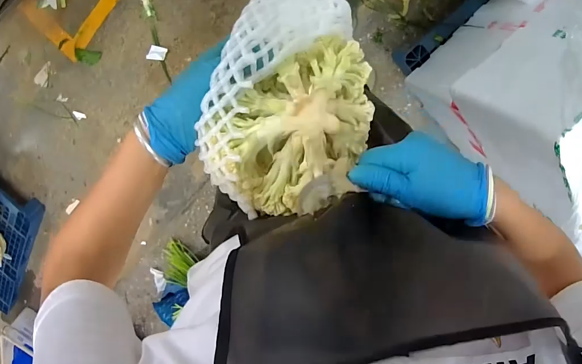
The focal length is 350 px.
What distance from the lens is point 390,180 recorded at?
0.289 m

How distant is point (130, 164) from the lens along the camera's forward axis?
28.7 cm

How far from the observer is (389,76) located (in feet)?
4.327

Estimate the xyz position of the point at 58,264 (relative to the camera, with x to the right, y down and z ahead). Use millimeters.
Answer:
(-233, 82, 291)

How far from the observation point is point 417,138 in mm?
296

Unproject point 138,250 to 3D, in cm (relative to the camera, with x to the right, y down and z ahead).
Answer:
(-77.4, 34.6, 165.3)

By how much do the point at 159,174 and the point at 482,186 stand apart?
0.939 ft

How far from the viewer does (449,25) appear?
111.7cm

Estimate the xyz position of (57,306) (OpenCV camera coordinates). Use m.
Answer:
(-0.192, 0.102, 0.229)

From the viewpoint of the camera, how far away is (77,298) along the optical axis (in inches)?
9.29

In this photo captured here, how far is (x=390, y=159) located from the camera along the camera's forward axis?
0.968 feet

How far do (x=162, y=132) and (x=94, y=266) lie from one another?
0.147 meters

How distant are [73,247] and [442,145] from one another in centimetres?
35.4

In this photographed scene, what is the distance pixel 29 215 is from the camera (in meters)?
1.422

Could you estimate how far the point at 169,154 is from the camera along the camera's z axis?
0.991 ft
